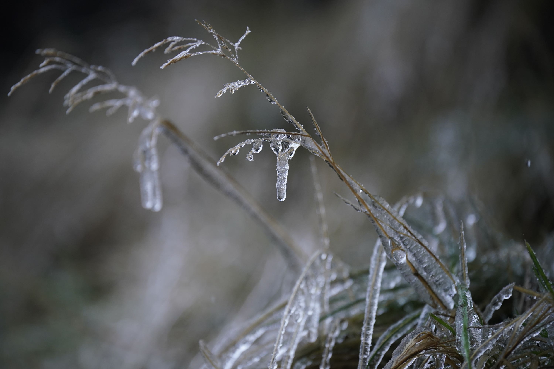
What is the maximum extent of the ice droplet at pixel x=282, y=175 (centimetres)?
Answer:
1.7 centimetres.
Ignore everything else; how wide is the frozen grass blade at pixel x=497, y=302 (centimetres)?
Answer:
0.4 centimetres.
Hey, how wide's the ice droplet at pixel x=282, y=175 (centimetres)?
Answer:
0.4 centimetres.
